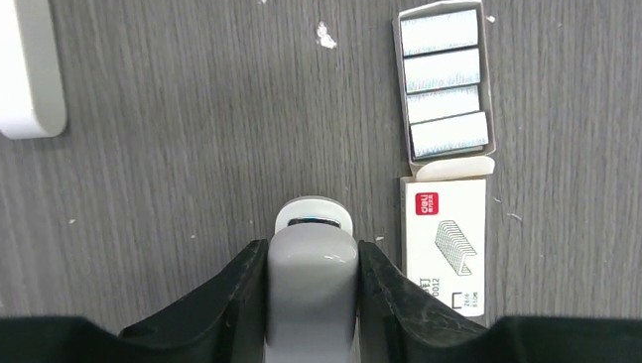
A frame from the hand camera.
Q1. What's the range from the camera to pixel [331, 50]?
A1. 0.168 m.

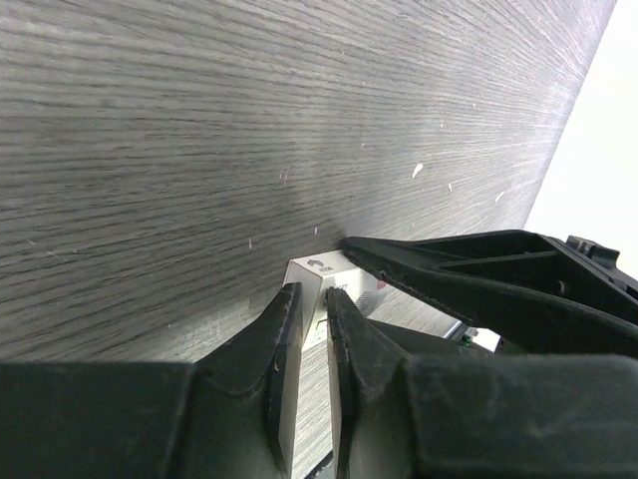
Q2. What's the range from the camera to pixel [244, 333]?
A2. 0.097 m.

